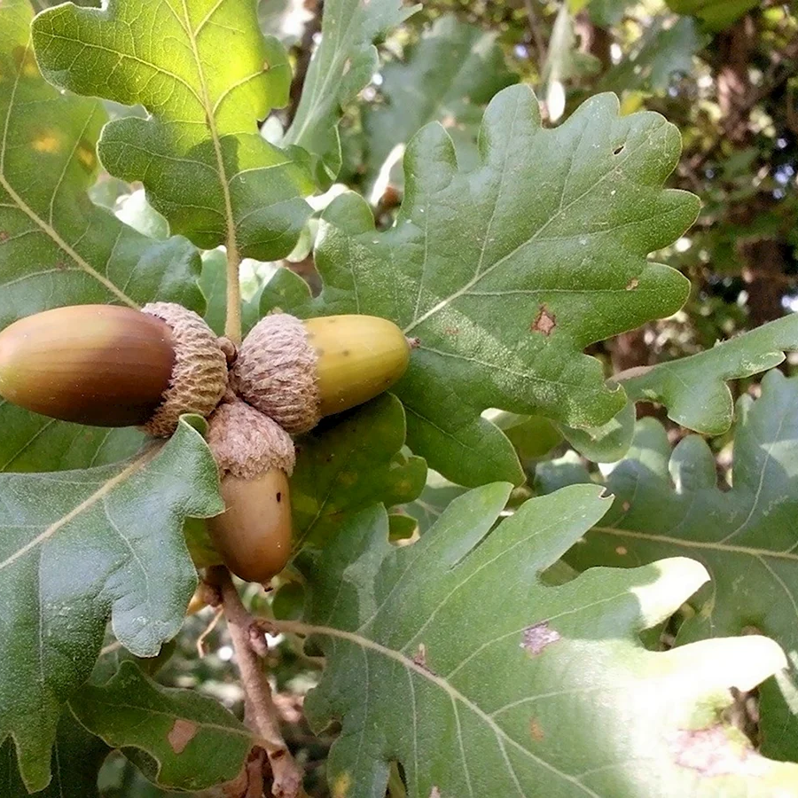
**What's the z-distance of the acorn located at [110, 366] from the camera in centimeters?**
about 18.3 cm

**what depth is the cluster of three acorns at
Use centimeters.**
about 19.1 cm

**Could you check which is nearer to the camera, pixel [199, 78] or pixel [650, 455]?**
pixel [199, 78]

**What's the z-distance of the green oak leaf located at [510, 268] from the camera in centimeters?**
about 19.8 cm

